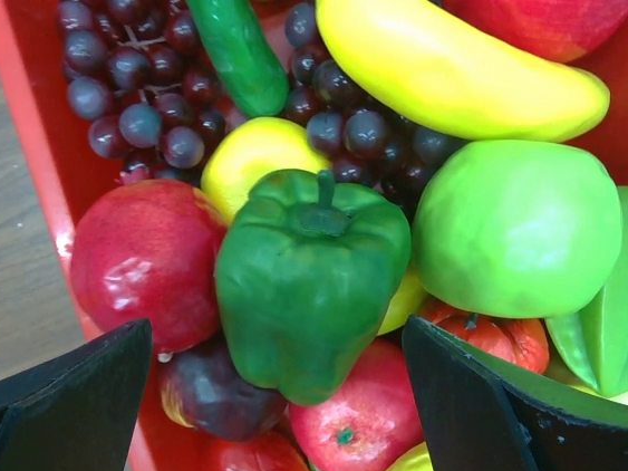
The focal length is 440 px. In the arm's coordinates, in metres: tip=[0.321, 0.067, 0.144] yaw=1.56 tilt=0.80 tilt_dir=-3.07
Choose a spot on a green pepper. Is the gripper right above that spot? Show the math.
Green pepper: pixel (305, 279)
Where the gripper would land: (276, 325)
Offset right in the image ≈ 0.011 m
Offset up in the image ≈ 0.016 m
Image right, in the arm's axes = (cos(yaw), sin(yaw)) = (cos(1.56), sin(1.56)) = (0.011, 1.000)
Image up, in the arm's axes = (-sin(yaw), cos(yaw)) = (-1.000, 0.011)
Move = offset right × image right + offset up × image up = 0.011 × (0.011, 1.000) + 0.016 × (-1.000, 0.011) = (-0.016, 0.011) m
Goal = tip + move = (0.321, 0.067) + (-0.016, 0.011) = (0.305, 0.078) m
Length of the move = √((-0.016)² + 0.011²) = 0.019 m
Lined up (within 0.02 m)? 0.019 < 0.02, so yes
